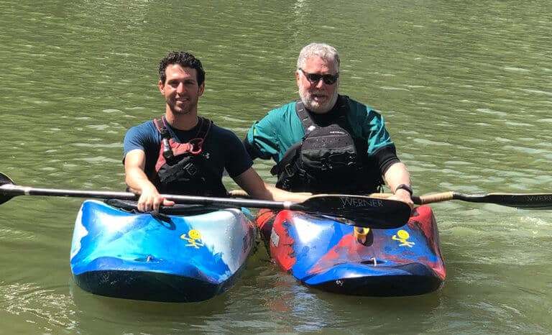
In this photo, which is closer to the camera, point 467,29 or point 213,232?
point 213,232

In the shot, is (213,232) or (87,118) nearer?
(213,232)

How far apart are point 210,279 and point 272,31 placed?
1259cm

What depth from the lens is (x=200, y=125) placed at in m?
5.13

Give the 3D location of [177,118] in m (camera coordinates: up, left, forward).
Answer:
(0.30, 0.61, 5.05)

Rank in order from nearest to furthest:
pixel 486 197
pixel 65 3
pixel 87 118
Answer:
pixel 486 197 → pixel 87 118 → pixel 65 3

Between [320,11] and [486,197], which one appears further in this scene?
[320,11]

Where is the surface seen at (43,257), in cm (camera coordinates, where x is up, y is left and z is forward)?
(-60, 155, 542)

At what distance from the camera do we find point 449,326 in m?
4.62

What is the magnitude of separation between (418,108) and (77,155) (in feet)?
15.5

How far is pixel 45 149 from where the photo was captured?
25.8 feet

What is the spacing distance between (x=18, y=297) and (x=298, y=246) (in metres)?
1.71

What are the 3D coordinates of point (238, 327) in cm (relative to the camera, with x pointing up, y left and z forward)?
(-88, 21, 446)

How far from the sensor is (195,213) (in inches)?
198

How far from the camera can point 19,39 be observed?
13438mm

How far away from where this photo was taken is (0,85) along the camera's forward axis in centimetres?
1027

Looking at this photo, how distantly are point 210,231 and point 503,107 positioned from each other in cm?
707

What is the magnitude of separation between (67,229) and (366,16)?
15.0 metres

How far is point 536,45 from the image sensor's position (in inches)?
645

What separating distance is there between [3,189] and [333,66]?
2292mm

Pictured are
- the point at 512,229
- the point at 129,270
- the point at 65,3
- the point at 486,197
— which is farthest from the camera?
the point at 65,3

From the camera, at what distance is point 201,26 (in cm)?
1664

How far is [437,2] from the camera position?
24172 millimetres
